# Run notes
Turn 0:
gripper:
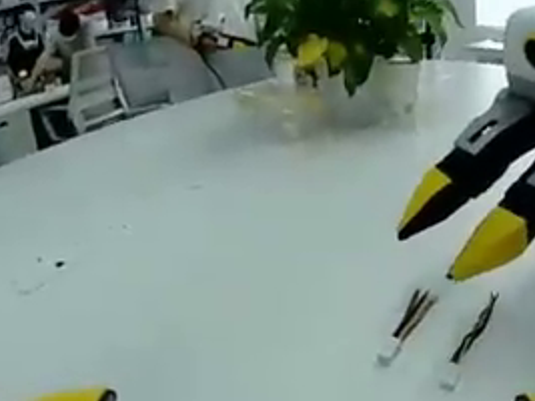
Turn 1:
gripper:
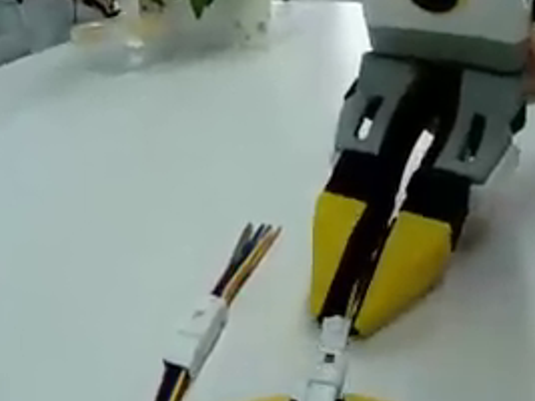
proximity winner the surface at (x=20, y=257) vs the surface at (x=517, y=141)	the surface at (x=20, y=257)
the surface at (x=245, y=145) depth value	31.5 cm
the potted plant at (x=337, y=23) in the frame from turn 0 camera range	64.3 cm
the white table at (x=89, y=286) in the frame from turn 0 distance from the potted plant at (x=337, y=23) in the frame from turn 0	54.1 cm
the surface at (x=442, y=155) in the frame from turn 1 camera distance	15.6 cm
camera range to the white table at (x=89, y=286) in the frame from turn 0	35.5 cm
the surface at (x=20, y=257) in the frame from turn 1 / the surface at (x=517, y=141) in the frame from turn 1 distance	36.7 cm
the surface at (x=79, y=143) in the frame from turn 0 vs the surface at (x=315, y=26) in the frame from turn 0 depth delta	27.6 cm
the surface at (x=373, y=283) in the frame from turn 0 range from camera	30.9 cm
